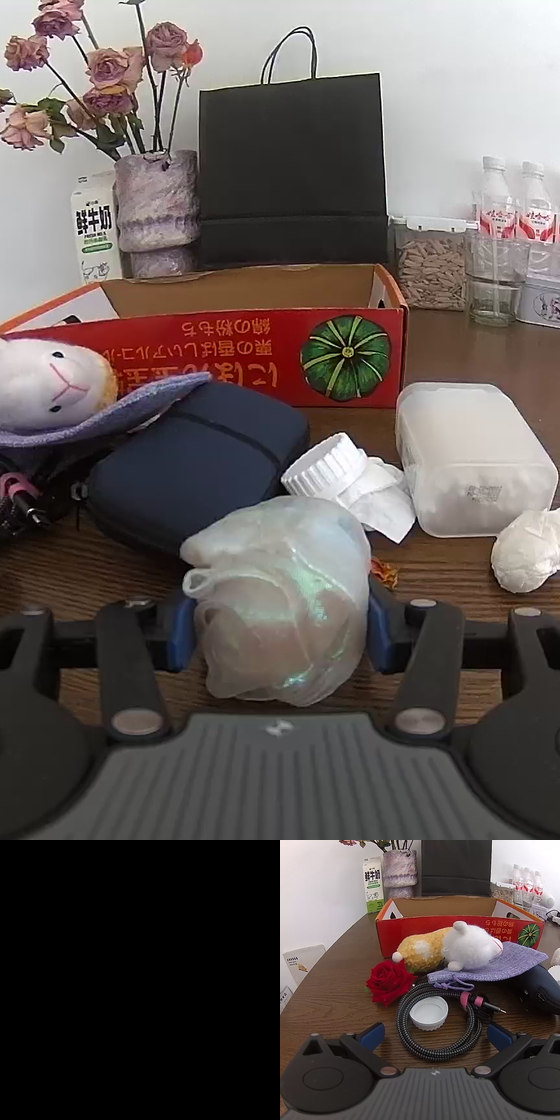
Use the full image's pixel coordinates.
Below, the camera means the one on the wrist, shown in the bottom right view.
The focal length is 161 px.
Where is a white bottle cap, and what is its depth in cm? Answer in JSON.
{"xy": [429, 1012], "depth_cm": 16.6}
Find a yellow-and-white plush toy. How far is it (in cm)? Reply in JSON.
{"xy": [452, 950], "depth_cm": 16.8}
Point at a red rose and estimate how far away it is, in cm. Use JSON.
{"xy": [389, 982], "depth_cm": 17.8}
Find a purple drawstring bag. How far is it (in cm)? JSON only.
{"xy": [493, 967], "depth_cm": 17.0}
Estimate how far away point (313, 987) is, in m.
0.22
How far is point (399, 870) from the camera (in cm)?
45.3
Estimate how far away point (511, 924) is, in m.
0.27
